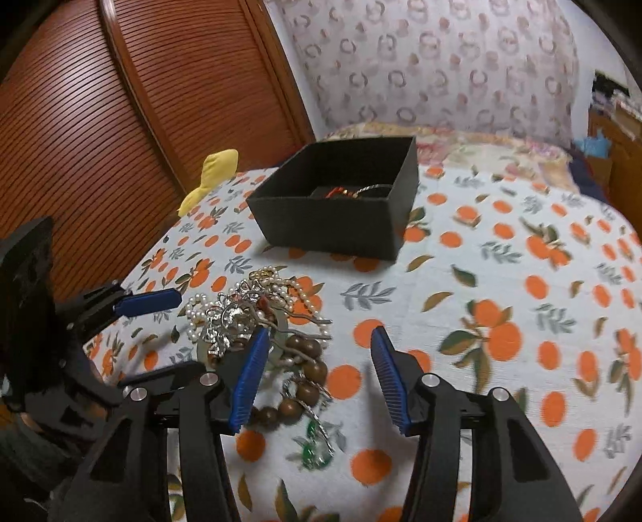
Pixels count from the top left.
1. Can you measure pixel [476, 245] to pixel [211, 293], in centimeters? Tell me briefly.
It's about 24.4 centimeters.
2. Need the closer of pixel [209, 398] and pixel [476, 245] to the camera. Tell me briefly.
Pixel [209, 398] is nearer.
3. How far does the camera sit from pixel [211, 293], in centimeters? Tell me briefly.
Somewhere near 22.7 centimeters.
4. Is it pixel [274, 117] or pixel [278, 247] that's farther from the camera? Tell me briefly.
It would be pixel [274, 117].
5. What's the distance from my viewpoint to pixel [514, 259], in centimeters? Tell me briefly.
Roughly 14.8 centimeters.
